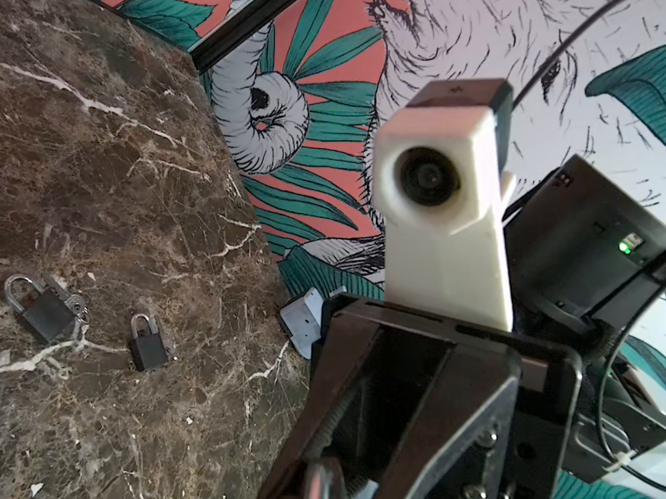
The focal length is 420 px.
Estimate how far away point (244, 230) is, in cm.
64.6
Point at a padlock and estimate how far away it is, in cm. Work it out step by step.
Position in the image: (45, 315)
Endpoints: (12, 275), (64, 334)
Apparent size = sqrt((64 - 12)^2 + (334 - 275)^2) = 79 px
Physical size ≈ 5.6 cm
Distance = focal length * physical size / apparent size = 420 * 5.6 / 79 = 29.8 cm
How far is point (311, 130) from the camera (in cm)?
72.8
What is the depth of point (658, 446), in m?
0.23
